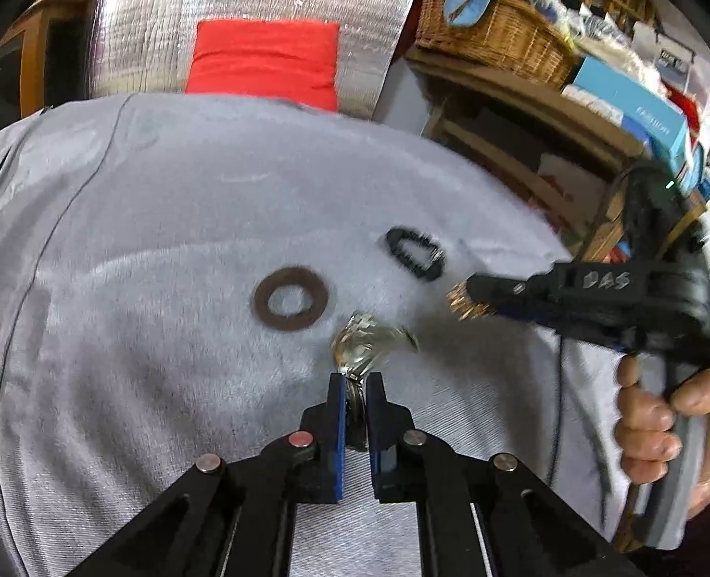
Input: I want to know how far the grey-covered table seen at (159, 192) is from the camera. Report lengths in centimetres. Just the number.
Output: 24.1
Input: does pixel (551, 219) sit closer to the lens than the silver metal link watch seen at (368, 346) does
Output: nope
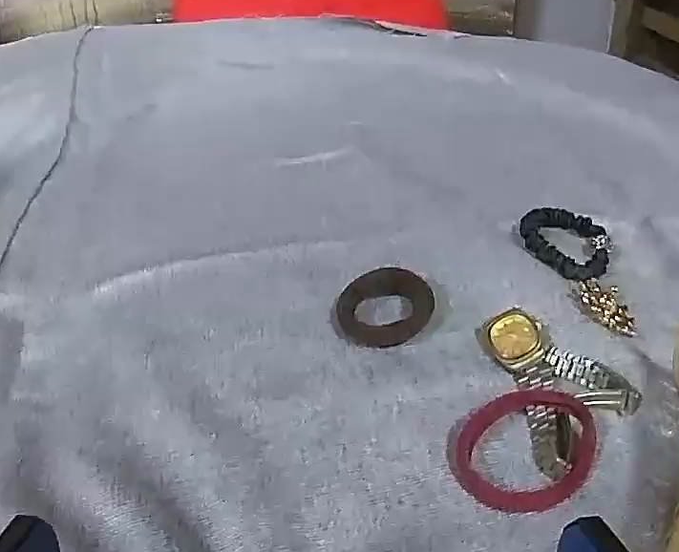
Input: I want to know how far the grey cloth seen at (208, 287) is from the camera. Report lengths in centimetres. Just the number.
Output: 30.1
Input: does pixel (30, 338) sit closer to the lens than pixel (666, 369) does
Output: nope
